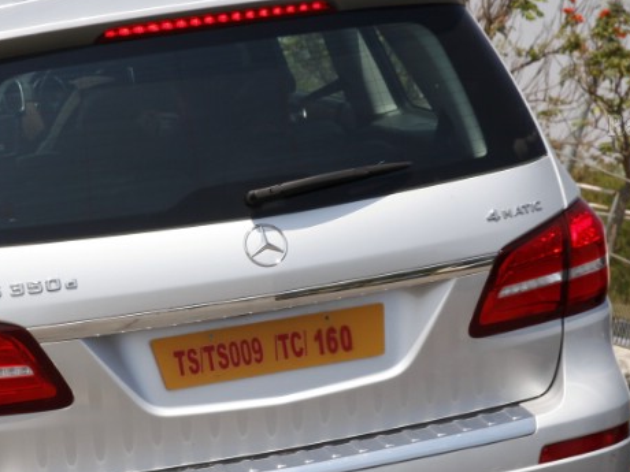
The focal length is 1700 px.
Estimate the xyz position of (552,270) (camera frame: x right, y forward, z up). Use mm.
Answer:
(589, 4269, -86)

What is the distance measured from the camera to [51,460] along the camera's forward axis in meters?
3.86

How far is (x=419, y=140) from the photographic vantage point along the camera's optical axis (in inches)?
167

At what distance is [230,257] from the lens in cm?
389

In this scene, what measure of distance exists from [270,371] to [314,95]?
69cm

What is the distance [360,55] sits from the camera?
4.27 m

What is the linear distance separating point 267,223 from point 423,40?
29.8 inches

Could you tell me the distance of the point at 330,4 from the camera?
169 inches

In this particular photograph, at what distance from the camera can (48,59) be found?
13.3 feet

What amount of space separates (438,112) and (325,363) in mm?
733

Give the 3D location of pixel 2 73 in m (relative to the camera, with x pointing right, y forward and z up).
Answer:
(-0.75, 4.05, 0.39)

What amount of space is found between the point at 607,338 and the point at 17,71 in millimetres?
1652

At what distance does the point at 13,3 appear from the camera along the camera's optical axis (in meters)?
4.20

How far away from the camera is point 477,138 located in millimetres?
4297

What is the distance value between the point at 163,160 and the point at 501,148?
2.89ft

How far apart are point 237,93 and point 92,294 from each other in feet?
2.11

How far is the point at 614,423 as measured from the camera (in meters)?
4.38

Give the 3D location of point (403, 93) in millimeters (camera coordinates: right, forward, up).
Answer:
(218, 4263, 353)
